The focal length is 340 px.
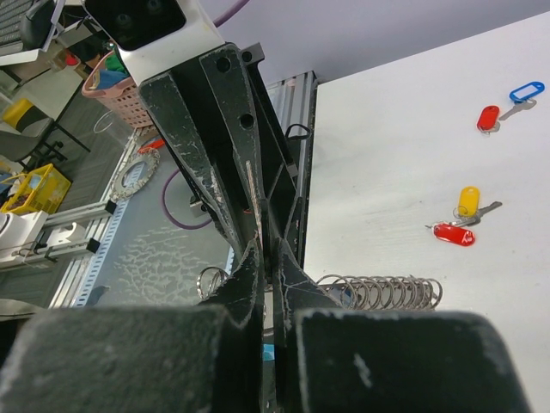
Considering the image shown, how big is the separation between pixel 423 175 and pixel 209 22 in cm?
41.0

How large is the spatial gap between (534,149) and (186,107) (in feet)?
1.565

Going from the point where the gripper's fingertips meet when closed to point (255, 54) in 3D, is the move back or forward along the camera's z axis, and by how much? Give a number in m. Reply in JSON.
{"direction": "forward", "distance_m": 0.043}

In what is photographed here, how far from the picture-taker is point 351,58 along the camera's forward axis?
0.743m

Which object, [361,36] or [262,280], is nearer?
[262,280]

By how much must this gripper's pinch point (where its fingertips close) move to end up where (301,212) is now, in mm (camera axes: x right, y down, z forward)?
(46, -9, 416)

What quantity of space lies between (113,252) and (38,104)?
467.1cm

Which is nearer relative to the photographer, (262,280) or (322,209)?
(262,280)

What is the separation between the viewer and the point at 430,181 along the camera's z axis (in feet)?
1.610

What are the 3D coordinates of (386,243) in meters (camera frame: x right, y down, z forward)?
(0.156, 0.050, 0.470)

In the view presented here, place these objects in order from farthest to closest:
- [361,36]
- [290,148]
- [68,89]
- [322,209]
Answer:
1. [68,89]
2. [361,36]
3. [290,148]
4. [322,209]

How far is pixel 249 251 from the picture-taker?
0.123 metres

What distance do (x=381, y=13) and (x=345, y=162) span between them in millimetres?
322

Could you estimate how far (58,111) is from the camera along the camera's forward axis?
399.5 cm

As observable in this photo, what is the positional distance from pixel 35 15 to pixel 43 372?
764 mm

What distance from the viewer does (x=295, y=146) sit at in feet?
2.130

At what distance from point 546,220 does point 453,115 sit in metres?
0.218

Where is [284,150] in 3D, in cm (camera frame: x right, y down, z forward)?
(0.7, -3.9, 22.8)

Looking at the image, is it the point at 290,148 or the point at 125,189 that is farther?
the point at 125,189

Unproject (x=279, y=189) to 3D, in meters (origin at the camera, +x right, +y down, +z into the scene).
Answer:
(0.003, -0.011, 0.214)

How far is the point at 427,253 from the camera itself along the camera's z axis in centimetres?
43.6

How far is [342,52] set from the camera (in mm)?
733

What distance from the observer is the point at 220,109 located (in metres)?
0.178

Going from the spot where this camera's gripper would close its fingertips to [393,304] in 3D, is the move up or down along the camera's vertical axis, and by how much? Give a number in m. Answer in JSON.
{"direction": "down", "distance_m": 0.106}

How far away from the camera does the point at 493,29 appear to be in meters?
0.596

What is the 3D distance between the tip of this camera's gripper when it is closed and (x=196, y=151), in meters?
0.068

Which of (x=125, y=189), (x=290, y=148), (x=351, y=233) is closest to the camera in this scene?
(x=351, y=233)
